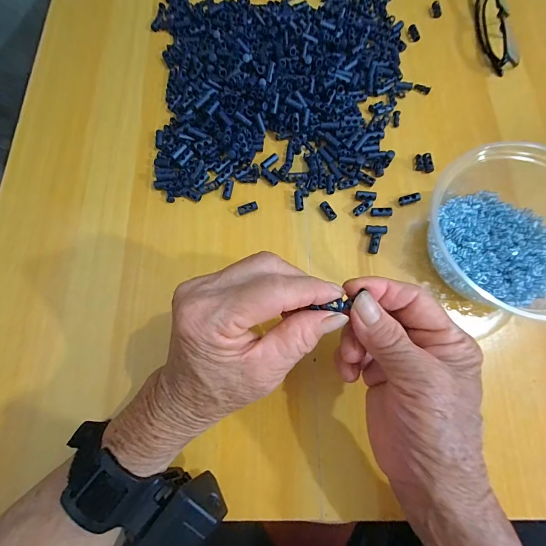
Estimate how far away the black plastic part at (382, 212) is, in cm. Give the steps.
Endpoints: (369, 212), (392, 212)
Actual span ≈ 2.1 cm
Apparent span = 392 - 369 = 23 px
Focal length ≈ 310 px
Depth = focal length · actual span / apparent span = 310 · 2.1 / 23 = 28.3 cm
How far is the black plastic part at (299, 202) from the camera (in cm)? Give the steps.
Endpoints: (298, 189), (299, 211)
Actual span ≈ 2.0 cm
Apparent span = √((299 - 298)² + (211 - 189)²) = 22 px
Depth = focal length · actual span / apparent span = 310 · 2.0 / 22 = 28.2 cm
